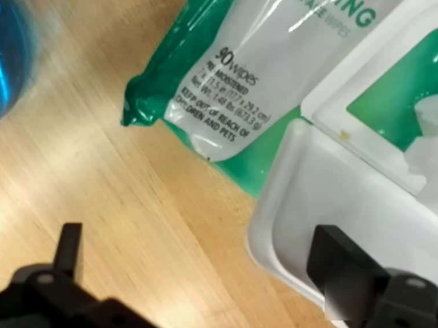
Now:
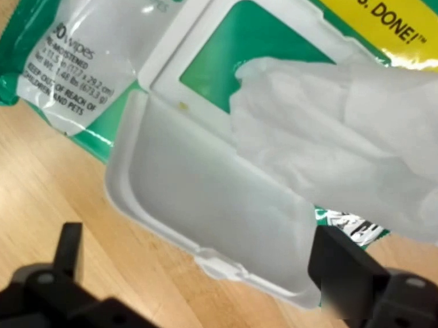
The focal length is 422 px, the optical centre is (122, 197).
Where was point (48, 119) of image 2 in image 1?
[190, 143]
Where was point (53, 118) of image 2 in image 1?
[199, 143]
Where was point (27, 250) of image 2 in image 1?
[134, 261]
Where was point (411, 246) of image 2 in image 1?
out of view
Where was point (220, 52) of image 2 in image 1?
[401, 81]
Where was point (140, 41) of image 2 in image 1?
[312, 68]
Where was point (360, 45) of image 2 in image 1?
out of view
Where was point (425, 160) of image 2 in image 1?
out of view
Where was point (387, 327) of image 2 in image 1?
on the gripper
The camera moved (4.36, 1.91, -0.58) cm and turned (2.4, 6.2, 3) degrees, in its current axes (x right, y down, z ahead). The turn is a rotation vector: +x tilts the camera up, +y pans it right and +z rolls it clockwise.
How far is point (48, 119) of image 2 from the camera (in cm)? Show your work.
Same point in image 1: (190, 143)
Lens distortion: small
With the camera's turn undone = (190, 143) rotated by (-2.4, -6.2, -3) degrees = (141, 159)
Shift in x = 141 - 48 = 93 px
Pixels from centre = 141 - 122 = 19 px
Depth = (focal length * move right - pixels from centre * move ahead) / shift = (422 * 4.36 - 19 * (-0.58)) / 93 = (1839.92 - (-11.02)) / 93 = 1850.94 / 93 = 19.9 cm
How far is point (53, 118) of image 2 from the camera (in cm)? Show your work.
Same point in image 1: (199, 143)
Lens distortion: small
With the camera's turn undone = (199, 143) rotated by (-2.4, -6.2, -3) degrees = (150, 159)
Shift in x = 150 - 53 = 97 px
Pixels from centre = 150 - 122 = 28 px
Depth = (focal length * move right - pixels from centre * move ahead) / shift = (422 * 4.36 - 28 * (-0.58)) / 97 = (1839.92 - (-16.24)) / 97 = 1856.16 / 97 = 19.1 cm
